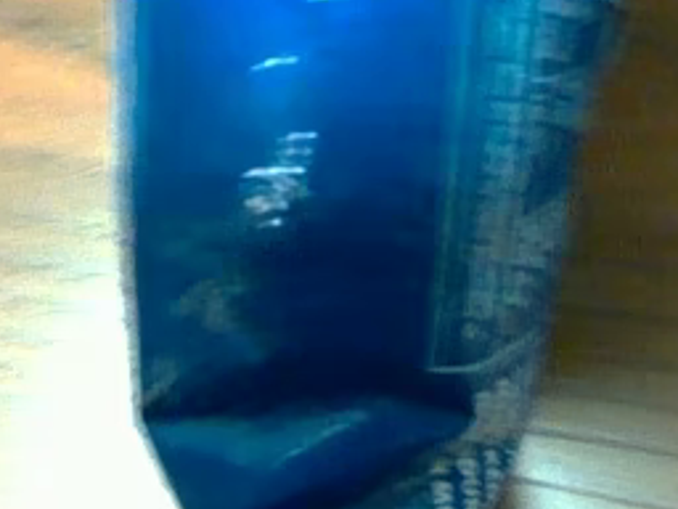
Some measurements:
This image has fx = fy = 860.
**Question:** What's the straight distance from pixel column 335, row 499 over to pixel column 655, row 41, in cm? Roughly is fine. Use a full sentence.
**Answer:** The real-world distance between pixel column 335, row 499 and pixel column 655, row 41 is approximately 6 cm.

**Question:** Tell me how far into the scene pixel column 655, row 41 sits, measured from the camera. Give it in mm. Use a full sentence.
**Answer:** The estimated depth of pixel column 655, row 41 from the camera is 90 mm.

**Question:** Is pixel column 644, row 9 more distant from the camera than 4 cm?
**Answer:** yes

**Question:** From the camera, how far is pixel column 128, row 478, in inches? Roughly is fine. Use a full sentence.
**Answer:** The camera is separated from pixel column 128, row 478 by 5 in.

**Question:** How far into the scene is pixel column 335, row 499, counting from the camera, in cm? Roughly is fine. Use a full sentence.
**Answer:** Pixel column 335, row 499 appears at a camera distance of 8 cm.

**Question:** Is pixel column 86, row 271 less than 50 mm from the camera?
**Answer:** no

